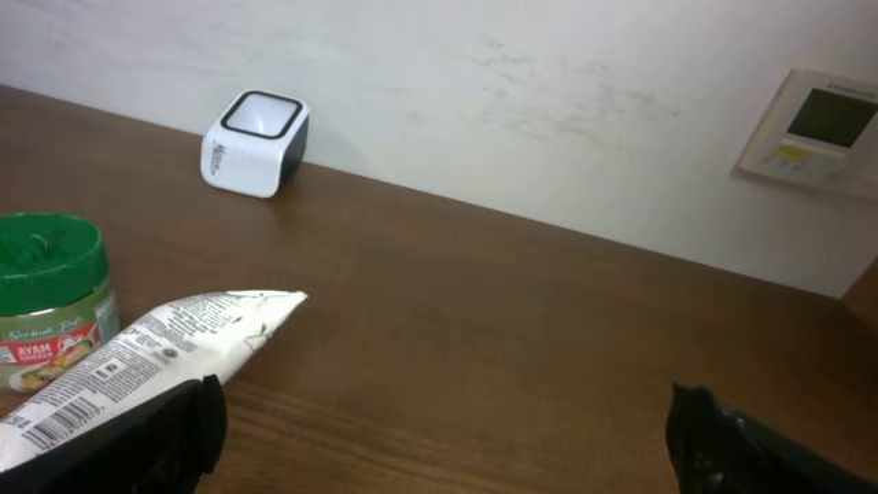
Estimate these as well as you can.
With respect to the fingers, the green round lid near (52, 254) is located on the left.
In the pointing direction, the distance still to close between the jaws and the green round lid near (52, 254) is 13.8 cm.
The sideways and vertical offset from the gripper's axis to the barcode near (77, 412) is 16.5 cm to the left and 8.3 cm down.
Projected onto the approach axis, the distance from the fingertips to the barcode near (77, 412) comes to 8.0 cm.
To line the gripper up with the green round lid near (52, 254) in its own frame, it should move 20.5 cm to the left and 3.1 cm down.
